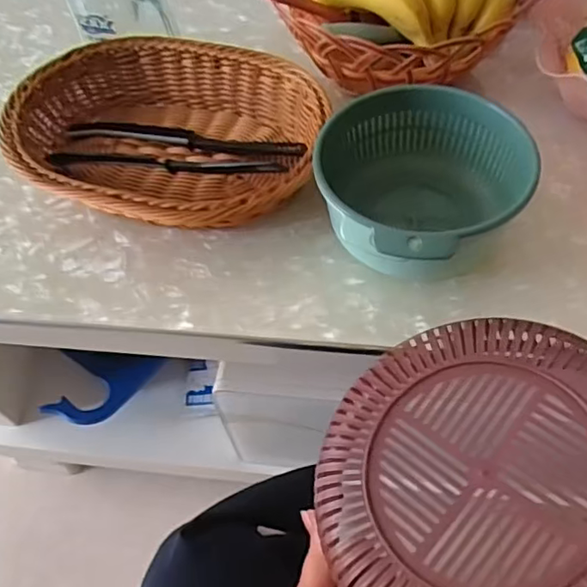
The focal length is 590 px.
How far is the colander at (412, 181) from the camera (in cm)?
45.7
